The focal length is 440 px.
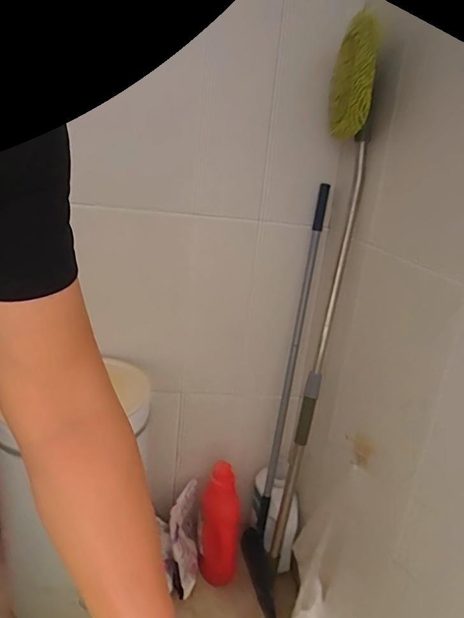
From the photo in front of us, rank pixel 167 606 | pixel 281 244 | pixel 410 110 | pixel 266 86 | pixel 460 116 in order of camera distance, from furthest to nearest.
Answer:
pixel 281 244
pixel 266 86
pixel 410 110
pixel 460 116
pixel 167 606

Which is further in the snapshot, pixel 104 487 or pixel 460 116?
pixel 460 116

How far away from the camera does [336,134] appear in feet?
2.855

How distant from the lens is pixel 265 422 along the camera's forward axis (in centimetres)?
111.3

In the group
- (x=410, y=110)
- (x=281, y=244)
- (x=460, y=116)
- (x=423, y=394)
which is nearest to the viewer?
(x=460, y=116)

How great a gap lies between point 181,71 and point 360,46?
0.466m

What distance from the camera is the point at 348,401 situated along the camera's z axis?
3.166 feet

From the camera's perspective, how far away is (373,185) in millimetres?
849

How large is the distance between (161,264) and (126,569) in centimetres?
91.2

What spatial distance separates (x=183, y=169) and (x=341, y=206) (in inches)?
15.11

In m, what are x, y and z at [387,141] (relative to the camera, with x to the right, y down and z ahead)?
(0.283, -0.306, 0.805)

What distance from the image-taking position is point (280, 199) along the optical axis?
1.029 metres

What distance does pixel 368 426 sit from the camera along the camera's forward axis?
3.082ft

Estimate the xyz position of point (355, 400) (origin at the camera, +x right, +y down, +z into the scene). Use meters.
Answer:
(0.267, 0.197, 0.953)

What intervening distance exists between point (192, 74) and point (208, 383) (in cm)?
74.4

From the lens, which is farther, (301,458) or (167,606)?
(301,458)

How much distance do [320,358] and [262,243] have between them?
0.316m

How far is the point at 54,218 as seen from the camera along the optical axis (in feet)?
1.040

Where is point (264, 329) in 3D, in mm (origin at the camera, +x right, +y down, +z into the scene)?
(80, 52, 1103)

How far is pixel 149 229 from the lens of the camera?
1174 millimetres

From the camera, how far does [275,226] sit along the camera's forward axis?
42.63 inches

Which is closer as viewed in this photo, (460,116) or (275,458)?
(460,116)

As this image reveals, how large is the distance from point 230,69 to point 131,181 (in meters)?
0.369
